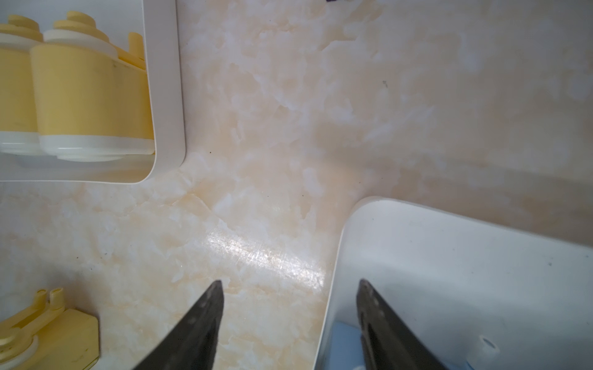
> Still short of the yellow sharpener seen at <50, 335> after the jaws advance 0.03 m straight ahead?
yes
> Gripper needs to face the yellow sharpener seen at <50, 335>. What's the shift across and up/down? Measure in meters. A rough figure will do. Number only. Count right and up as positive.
[-0.25, -0.15]
